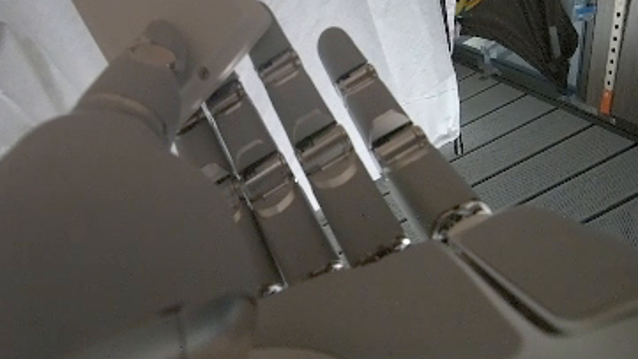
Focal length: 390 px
<question>Please tell me the depth of the spot at (522, 151) as seen from the camera.</question>
<answer>2.39 m or so.</answer>
<question>Camera-to-spot at (603, 121) range?</question>
<answer>Maybe 2.30 m.</answer>
<question>For this photo, is the spot at (617, 101) or the spot at (469, 110) closer to the camera?</question>
<answer>the spot at (617, 101)</answer>
<question>What's the z-distance of the spot at (534, 48) from the camera?</question>
<answer>Estimated at 2.44 m.</answer>
<question>Tell me the distance between the spot at (538, 137) and the spot at (522, 151).</question>
<answer>Best guess: 0.12 m.</answer>
<question>what is distance of the spot at (538, 137) to the camera</question>
<answer>2.42 m, roughly.</answer>
<question>How far from the spot at (534, 48) is the spot at (617, 101)?</question>
<answer>It comes to 0.49 m.</answer>
